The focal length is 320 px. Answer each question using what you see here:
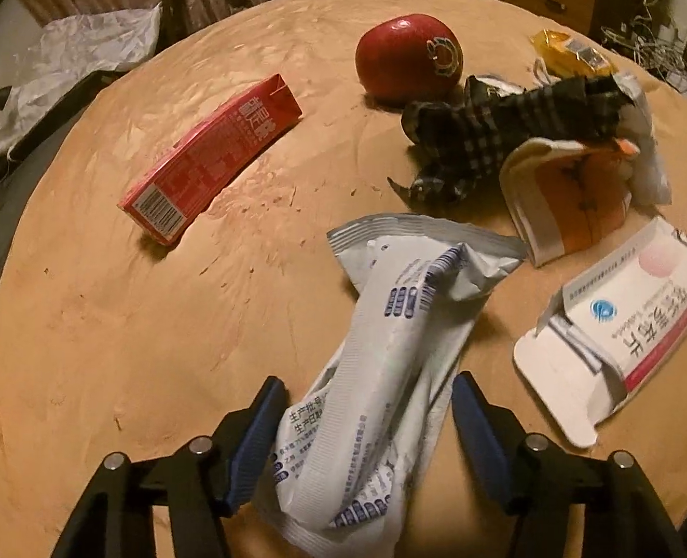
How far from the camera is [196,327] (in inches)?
4.96

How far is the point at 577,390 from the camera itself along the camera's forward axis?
84 mm

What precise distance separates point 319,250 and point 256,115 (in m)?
0.101

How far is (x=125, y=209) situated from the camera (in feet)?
0.428

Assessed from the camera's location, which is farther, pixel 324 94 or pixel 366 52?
pixel 324 94

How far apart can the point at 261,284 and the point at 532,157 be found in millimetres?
120

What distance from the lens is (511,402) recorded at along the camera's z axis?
0.090 meters

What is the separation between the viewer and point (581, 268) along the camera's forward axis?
0.110 m

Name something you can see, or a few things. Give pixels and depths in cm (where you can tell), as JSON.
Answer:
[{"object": "orange-white packet", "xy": [569, 200], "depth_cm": 11.0}, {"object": "round tan table", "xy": [82, 324]}, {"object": "red carton", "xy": [211, 161], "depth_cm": 16.1}, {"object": "dark plaid cloth", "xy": [497, 122], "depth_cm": 10.4}, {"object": "opened white pill box", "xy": [627, 319]}, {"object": "crumpled silver-white foil wrapper", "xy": [383, 376], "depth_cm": 7.9}]

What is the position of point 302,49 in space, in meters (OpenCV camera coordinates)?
(-0.058, -0.290, 0.320)

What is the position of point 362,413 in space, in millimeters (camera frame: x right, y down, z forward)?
(5, 35, 76)

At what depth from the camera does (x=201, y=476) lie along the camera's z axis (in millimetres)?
60

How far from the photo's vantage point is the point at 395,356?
8.1cm

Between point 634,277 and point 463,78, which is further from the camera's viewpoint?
point 463,78

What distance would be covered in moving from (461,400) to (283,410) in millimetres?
59

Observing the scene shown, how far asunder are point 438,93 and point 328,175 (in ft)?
0.300

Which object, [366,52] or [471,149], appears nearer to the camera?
[471,149]

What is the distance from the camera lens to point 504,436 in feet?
0.219
